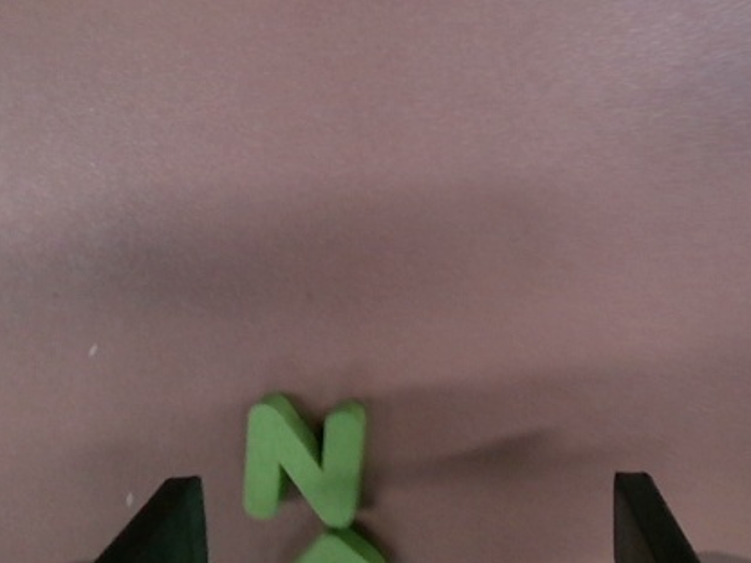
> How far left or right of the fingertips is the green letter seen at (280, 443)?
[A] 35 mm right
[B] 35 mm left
B
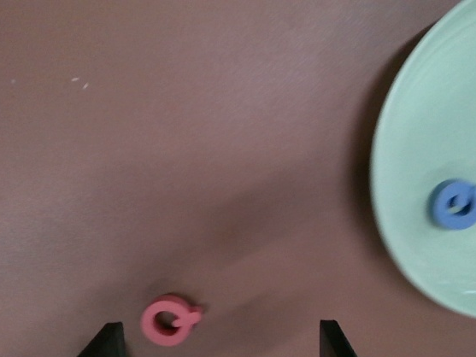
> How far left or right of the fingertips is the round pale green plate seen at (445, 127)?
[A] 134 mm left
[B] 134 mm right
B
